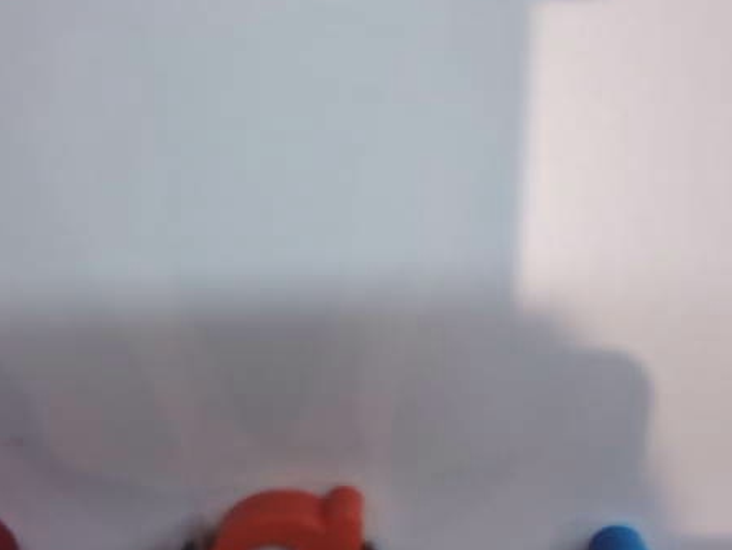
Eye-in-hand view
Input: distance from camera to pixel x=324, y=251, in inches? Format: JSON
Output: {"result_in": 3.5}
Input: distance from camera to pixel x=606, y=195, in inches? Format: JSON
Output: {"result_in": 3.4}
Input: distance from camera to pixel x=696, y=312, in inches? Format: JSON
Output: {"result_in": 3.6}
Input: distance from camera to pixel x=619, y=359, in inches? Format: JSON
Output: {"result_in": 3.6}
